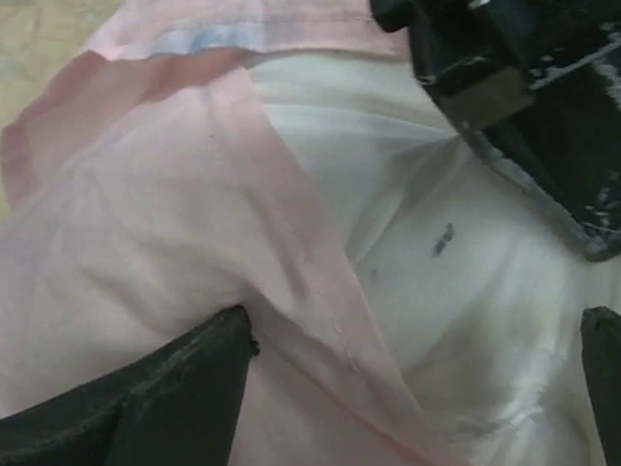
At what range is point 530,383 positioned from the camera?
0.155 meters

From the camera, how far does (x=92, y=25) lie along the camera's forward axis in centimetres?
37.3

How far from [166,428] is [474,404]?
0.078 metres

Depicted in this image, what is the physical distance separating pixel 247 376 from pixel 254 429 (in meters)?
0.011

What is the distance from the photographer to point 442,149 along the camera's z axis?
0.518 ft

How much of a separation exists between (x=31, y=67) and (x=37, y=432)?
0.306 meters

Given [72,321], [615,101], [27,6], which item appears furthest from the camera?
[27,6]

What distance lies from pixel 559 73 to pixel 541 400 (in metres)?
0.098

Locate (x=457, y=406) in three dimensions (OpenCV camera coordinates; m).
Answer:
(0.034, 0.040, 0.154)

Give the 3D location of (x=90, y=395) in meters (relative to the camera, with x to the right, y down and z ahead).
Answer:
(-0.029, 0.022, 0.099)

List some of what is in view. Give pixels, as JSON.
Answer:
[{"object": "pink hem", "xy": [267, 270]}]

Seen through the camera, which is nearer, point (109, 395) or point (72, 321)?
point (109, 395)

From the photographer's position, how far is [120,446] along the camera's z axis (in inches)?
3.50

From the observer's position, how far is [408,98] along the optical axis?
0.157 meters

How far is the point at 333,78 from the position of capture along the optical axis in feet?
0.528

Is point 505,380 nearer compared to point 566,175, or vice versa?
point 566,175

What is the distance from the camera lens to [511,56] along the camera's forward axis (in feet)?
0.254

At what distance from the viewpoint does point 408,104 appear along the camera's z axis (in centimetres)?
15.7
